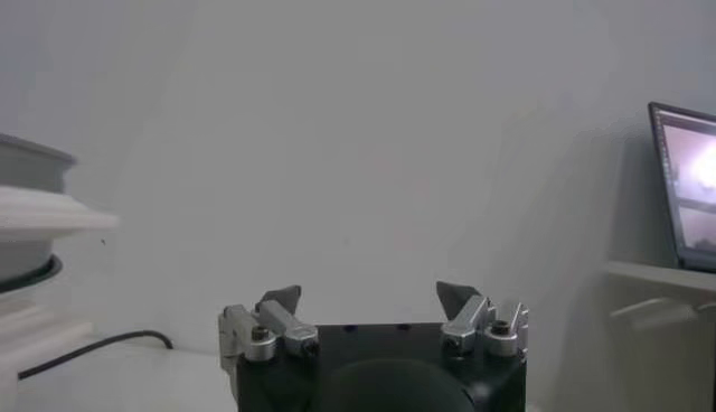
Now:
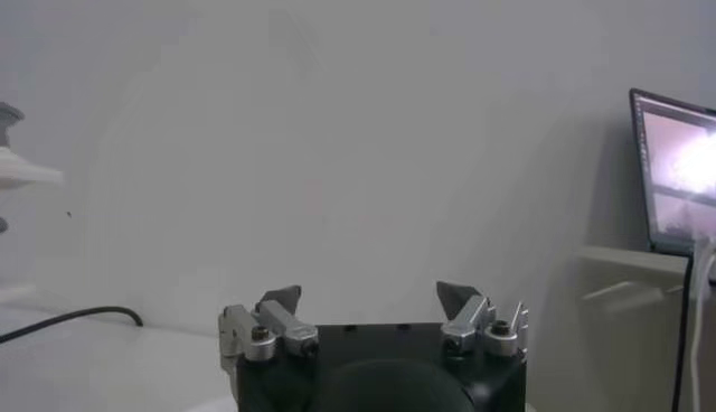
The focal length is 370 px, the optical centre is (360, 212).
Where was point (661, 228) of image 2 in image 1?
[689, 244]
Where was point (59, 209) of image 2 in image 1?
[95, 237]
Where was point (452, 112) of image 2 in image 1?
[470, 132]
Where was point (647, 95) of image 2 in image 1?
[666, 108]
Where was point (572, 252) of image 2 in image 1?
[596, 268]
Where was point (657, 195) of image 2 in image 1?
[682, 209]
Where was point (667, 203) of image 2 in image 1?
[694, 217]
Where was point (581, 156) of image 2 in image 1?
[601, 171]
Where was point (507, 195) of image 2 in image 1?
[528, 212]
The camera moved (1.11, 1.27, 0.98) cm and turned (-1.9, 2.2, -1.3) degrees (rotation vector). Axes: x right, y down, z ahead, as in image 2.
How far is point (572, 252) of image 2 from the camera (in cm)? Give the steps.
In image 1: (596, 268)
Lens distortion: small
With the camera's turn undone = (596, 268) rotated by (1.9, -2.2, 1.3) degrees = (574, 259)
Shift in y = 259 - 252 = 7 px, too small to triangulate
Estimated depth ~ 57.7 cm
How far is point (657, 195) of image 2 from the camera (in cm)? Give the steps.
In image 1: (682, 209)
Lens distortion: small
With the camera's turn undone = (682, 209) rotated by (1.9, -2.2, 1.3) degrees = (658, 204)
Shift in y = 204 - 195 = 9 px, too small to triangulate
Estimated depth ~ 50.0 cm
